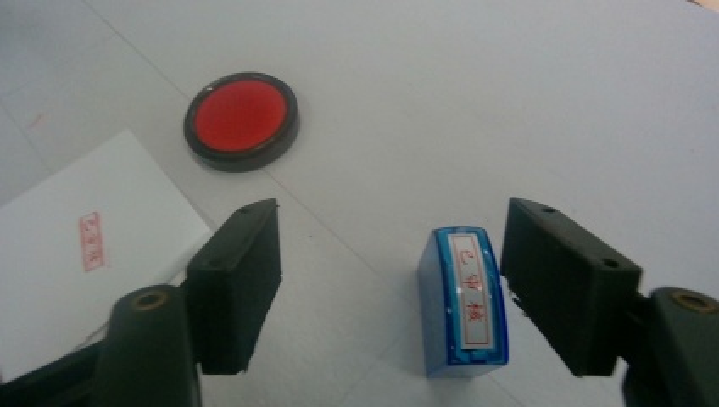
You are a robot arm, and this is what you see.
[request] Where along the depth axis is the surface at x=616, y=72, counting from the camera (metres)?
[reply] 0.235 m
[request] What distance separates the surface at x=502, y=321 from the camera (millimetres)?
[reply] 116 mm
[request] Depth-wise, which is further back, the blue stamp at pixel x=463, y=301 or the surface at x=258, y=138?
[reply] the surface at x=258, y=138
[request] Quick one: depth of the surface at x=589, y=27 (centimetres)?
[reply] 25.5 cm
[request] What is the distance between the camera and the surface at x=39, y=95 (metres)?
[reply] 0.256 m
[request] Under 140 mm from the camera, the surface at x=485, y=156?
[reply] no
